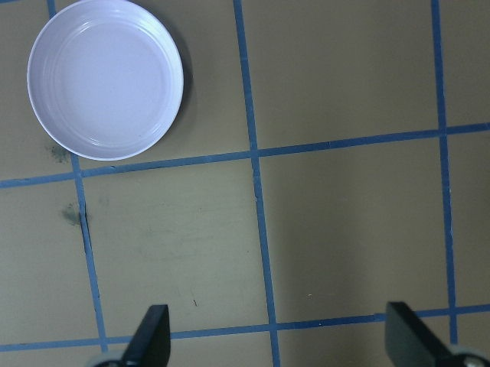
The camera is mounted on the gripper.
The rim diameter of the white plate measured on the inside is 186 millimeters.
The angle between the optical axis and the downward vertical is 7 degrees.
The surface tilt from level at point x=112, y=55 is 1 degree.
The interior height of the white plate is 22 millimeters.
